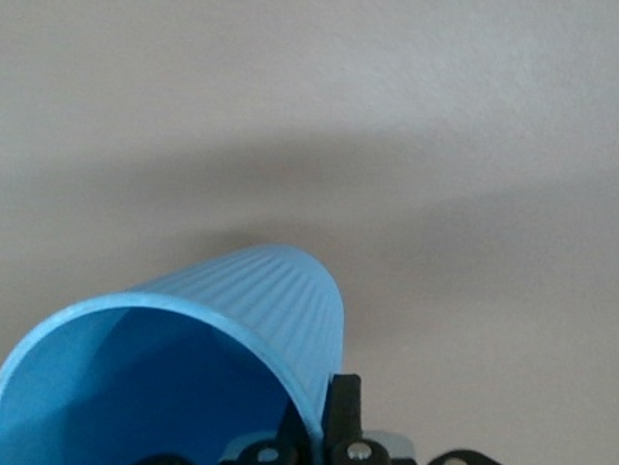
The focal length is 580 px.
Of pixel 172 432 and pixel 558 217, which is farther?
pixel 558 217

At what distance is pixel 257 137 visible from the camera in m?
0.32

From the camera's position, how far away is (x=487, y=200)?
12.27 inches

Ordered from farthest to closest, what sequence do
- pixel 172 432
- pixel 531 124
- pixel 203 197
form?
pixel 203 197
pixel 531 124
pixel 172 432

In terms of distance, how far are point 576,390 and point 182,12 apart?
0.30m

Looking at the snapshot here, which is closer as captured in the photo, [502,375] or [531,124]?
[531,124]

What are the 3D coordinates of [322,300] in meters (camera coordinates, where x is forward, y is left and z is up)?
(0.255, -0.006, -0.029)

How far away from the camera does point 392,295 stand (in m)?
0.33

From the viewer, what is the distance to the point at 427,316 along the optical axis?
328 millimetres

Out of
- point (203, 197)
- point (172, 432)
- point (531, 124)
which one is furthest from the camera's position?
point (203, 197)

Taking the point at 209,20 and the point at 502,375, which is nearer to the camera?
the point at 209,20

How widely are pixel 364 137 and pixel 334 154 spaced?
0.061 feet

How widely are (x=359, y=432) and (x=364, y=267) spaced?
0.20 m

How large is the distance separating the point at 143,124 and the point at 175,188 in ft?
0.13

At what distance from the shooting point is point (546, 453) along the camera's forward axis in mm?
338

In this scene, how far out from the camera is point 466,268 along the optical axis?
320 mm

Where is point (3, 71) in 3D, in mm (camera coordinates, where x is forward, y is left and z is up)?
(324, 164, 87)

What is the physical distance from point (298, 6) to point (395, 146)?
9.0cm

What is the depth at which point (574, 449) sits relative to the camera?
33.5cm

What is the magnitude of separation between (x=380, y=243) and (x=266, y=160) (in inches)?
3.05

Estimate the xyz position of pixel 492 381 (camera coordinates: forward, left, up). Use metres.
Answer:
(0.332, -0.105, -0.086)

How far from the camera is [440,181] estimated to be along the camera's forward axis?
312mm

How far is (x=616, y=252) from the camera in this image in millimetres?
310
